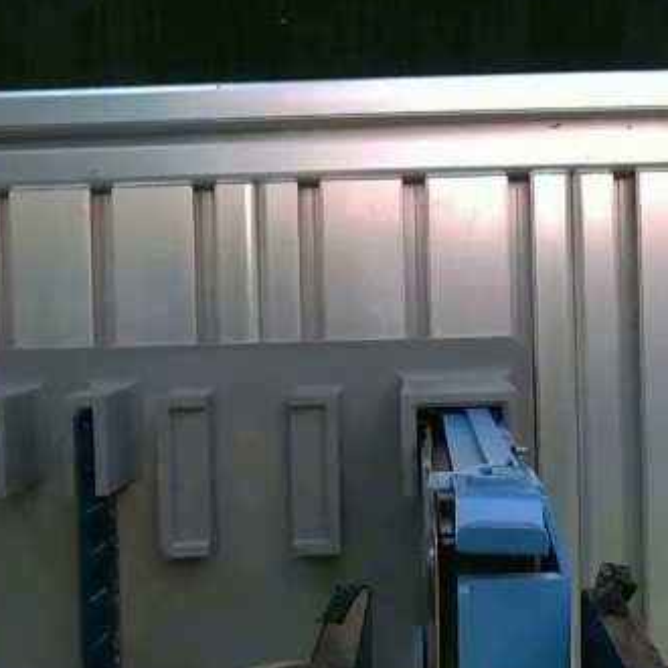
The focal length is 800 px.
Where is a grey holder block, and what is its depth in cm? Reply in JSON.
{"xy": [312, 405], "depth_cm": 28.7}
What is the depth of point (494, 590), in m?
0.14
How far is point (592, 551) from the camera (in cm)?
30.1
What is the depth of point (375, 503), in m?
0.29
